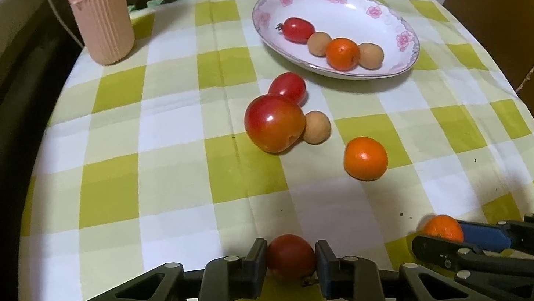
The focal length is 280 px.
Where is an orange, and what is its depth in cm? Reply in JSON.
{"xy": [366, 156], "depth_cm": 19.1}
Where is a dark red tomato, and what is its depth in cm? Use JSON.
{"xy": [296, 29], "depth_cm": 24.6}
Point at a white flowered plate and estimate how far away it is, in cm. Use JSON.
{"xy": [341, 13], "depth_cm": 29.8}
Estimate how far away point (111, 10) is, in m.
0.183
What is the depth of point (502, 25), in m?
0.538
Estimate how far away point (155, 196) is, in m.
0.181
